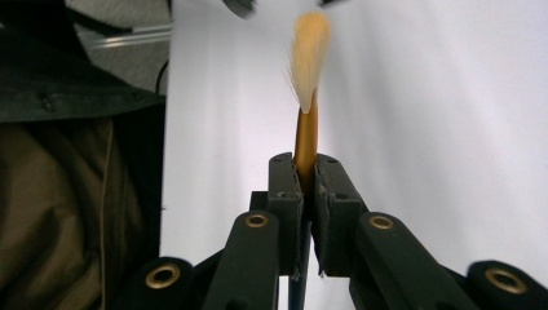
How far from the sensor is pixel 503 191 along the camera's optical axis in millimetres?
210

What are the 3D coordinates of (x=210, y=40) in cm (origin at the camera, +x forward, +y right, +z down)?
(28.7, -6.5, -11.7)

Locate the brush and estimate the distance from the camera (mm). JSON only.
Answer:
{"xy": [306, 137], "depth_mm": 90}

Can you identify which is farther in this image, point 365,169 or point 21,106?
point 21,106

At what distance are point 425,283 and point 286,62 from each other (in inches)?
9.74

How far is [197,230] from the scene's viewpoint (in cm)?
21.1

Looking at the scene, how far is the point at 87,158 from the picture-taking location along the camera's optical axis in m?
0.317

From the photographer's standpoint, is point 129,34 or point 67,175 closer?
point 67,175

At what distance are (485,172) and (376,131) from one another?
8.7cm

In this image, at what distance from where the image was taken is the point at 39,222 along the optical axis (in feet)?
0.828

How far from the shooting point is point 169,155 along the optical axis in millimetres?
237

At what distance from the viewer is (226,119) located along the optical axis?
248 mm

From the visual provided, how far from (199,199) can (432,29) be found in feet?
0.906

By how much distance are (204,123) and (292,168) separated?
0.562 feet

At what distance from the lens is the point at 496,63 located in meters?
0.258

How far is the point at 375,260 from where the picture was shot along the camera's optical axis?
5.9 cm

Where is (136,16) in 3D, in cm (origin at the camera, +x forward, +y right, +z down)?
(117.7, -57.9, -58.6)

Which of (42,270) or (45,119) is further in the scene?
(45,119)
